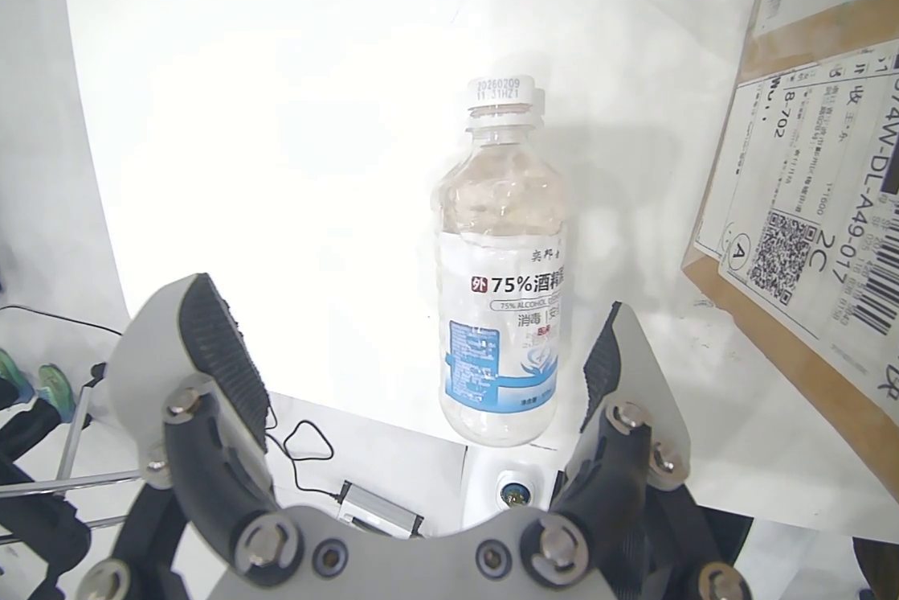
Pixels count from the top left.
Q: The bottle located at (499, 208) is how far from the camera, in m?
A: 0.16
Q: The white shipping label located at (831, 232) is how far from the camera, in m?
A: 0.10
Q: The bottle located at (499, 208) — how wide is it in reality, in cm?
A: 6
